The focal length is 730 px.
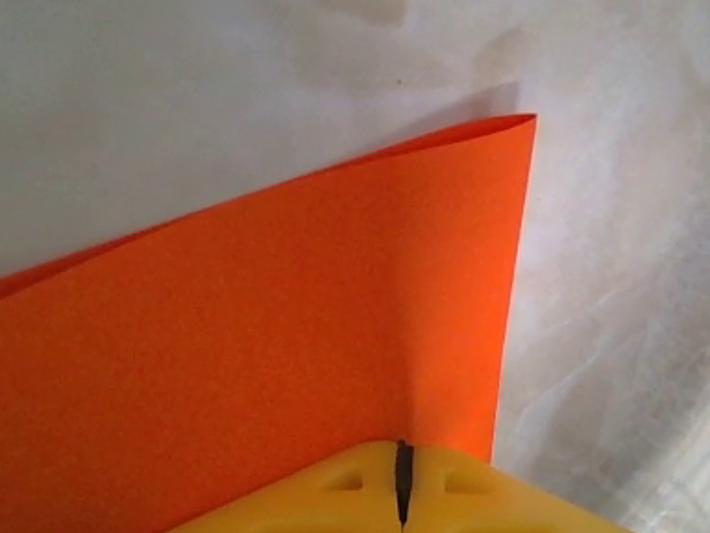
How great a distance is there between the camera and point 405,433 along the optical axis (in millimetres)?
93

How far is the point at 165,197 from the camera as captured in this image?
0.059 metres

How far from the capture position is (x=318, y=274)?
2.82 inches

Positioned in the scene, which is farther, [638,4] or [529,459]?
[529,459]

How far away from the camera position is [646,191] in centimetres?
11.2

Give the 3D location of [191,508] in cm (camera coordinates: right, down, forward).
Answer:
(-1.6, 2.4, 7.4)

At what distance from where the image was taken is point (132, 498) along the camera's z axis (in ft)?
0.225

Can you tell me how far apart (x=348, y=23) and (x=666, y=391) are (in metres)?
0.128

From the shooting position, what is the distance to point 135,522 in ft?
0.230

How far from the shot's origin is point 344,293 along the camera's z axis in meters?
0.075

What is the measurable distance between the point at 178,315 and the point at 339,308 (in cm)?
1.8

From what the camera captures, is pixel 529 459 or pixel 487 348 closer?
pixel 487 348

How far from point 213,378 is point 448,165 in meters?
0.032

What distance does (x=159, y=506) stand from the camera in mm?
71

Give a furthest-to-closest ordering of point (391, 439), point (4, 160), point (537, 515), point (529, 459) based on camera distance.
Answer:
point (529, 459), point (391, 439), point (537, 515), point (4, 160)

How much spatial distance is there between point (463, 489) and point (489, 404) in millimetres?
24

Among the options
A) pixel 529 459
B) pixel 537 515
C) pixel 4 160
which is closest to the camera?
pixel 4 160

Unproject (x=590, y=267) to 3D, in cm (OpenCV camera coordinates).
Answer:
(3.7, 0.0, 11.1)

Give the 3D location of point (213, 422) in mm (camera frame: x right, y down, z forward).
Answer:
(-13, 15, 71)

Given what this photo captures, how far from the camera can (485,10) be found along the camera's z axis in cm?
7.2

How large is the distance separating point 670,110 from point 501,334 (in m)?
0.044

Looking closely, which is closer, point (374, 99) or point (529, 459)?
point (374, 99)

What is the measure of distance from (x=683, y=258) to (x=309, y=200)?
0.309 feet
